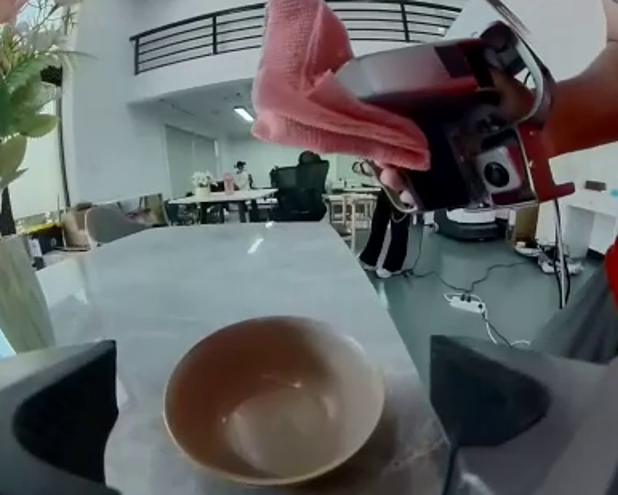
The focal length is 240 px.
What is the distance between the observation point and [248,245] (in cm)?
59.7

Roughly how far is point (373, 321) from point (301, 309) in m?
0.092

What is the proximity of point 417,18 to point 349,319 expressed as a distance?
473.3 centimetres

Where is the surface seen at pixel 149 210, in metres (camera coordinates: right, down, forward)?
(-2.480, -0.553, 3.287)

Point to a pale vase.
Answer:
(16, 289)

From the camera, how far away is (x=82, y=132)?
220.5 cm

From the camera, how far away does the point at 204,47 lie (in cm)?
288.4

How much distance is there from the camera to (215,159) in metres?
5.380

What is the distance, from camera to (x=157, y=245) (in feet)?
1.986

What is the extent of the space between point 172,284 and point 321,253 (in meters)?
0.304

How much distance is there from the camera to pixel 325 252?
0.532 metres

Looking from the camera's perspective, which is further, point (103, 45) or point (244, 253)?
point (103, 45)

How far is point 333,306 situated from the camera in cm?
32.0

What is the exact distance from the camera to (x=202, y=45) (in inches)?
112.89

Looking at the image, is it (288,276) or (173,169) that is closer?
(288,276)

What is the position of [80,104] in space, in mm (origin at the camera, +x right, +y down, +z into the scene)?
(-2995, -1860, 2077)

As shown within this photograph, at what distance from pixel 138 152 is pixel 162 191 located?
0.996m
